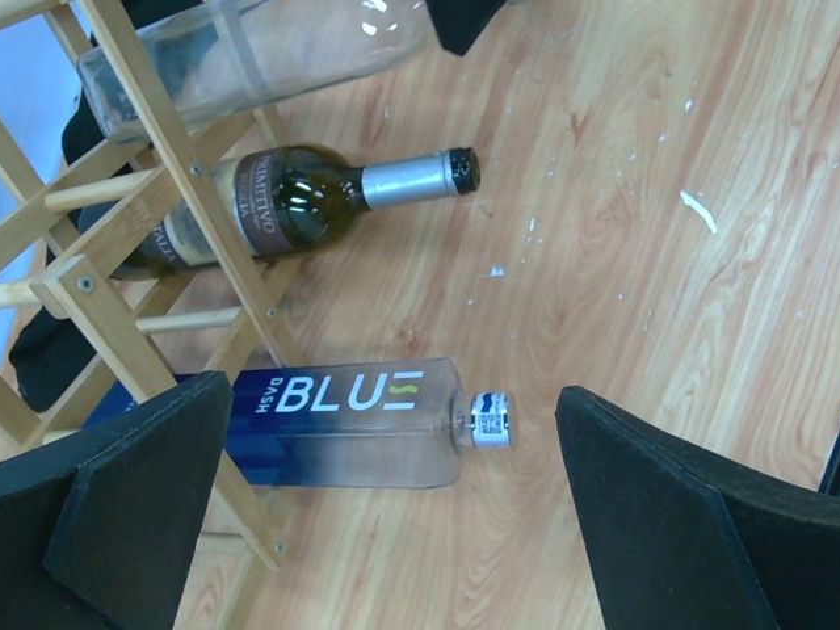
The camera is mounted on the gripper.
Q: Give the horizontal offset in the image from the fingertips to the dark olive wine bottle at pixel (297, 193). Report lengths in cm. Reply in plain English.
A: Around 6.4 cm to the left.
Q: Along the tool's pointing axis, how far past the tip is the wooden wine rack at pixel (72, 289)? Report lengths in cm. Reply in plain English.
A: 7.9 cm forward.
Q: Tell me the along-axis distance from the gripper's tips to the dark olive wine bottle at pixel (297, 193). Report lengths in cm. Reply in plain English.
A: Close to 20.5 cm.
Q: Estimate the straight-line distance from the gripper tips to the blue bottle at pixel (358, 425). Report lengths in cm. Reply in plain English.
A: 18.1 cm away.
